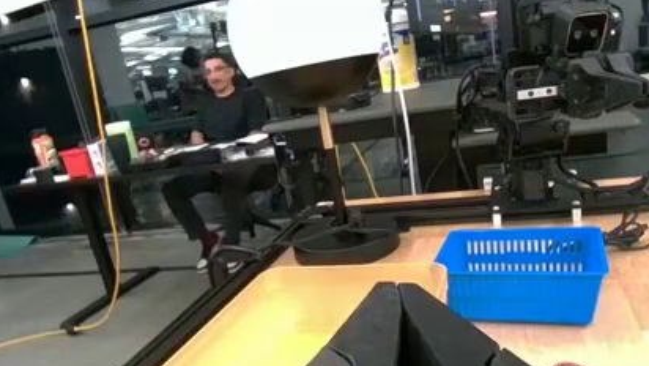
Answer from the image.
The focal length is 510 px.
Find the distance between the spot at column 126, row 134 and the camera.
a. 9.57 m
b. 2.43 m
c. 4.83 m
b. 2.43 m
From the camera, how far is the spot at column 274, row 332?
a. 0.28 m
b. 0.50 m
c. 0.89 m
b. 0.50 m
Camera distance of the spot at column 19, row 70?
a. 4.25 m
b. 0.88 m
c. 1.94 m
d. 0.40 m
a. 4.25 m
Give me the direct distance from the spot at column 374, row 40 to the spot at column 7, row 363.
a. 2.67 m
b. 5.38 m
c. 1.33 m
a. 2.67 m
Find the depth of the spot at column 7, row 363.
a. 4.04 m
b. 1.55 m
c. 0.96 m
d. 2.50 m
d. 2.50 m
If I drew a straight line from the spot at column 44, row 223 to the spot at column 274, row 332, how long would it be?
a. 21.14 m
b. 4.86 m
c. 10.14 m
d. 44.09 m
b. 4.86 m
